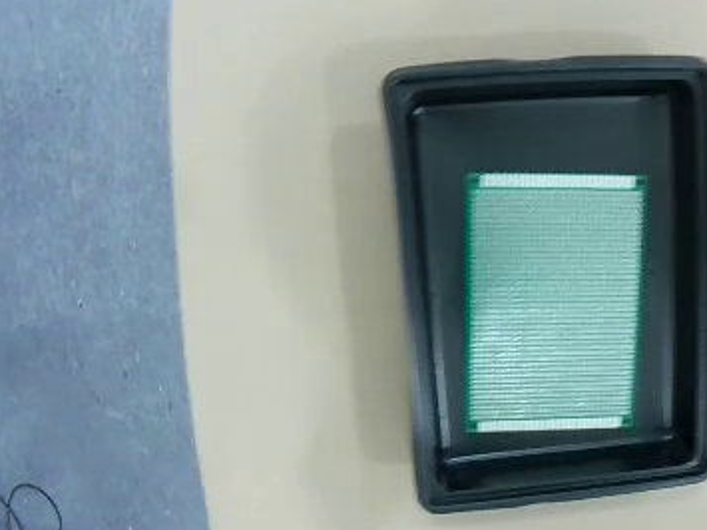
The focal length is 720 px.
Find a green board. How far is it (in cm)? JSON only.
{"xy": [554, 299], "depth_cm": 32.2}
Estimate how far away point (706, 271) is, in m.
0.30
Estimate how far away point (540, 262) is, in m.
0.32
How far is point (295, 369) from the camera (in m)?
0.33
